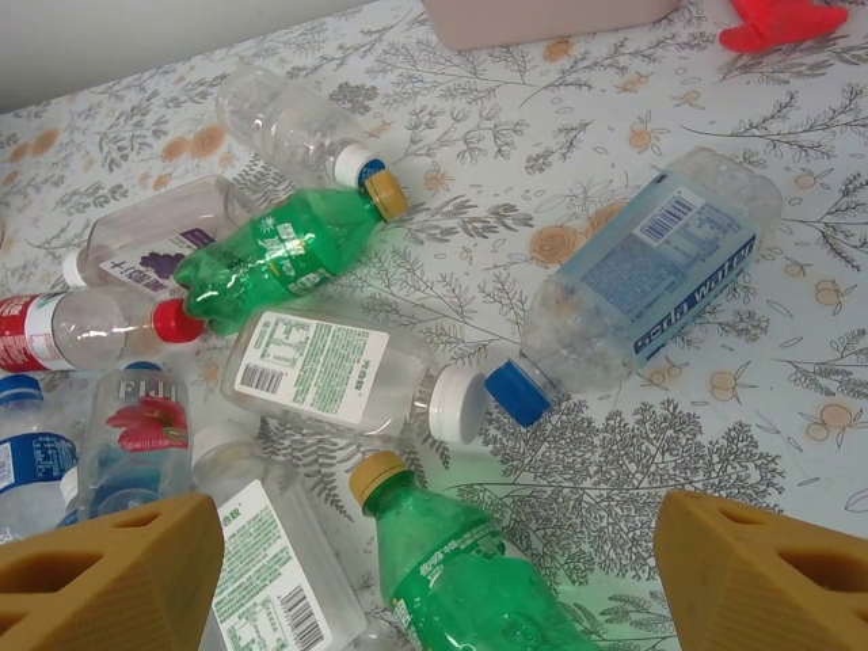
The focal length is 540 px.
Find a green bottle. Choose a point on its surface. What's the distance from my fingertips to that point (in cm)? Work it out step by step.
Where the fingertips would meet: at (438, 519), depth ~ 9.4 cm
Green bottle: at (461, 575), depth ~ 21.6 cm
Forward = object depth - fingertip depth = 21.6 - 9.4 = 12.2 cm
Right of the fingertips ~ 1.0 cm
Down from the fingertips ~ 6.8 cm
Straight-line distance = sqrt(forward**2 + right**2 + down**2) = sqrt(12.2**2 + 1.0**2 + 6.8**2) = 14.0 cm
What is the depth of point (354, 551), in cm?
29.6
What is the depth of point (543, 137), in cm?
36.1
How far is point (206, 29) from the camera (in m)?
0.591
